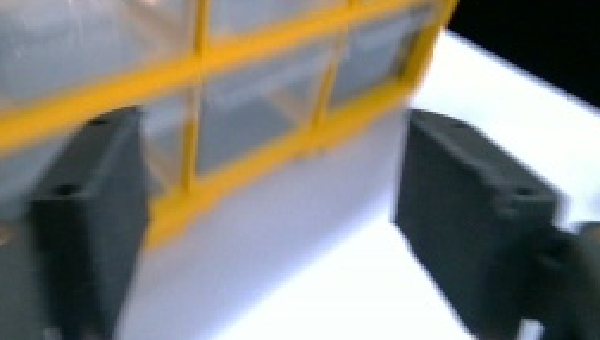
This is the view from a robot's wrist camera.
The real-world distance between pixel column 15, row 53 and pixel column 517, row 191 is approximately 0.172 m.
Comparing how far pixel column 572, row 129 and pixel column 158, row 272 are from the camera, the farther is pixel column 572, row 129.
Pixel column 265, row 205 sits 0.355 m from the camera.
Looking through the camera, pixel column 517, row 191 is about 0.083 m away.
Measured in 3D, the distance from pixel column 572, row 129 to pixel column 265, row 205 is 0.338 m.
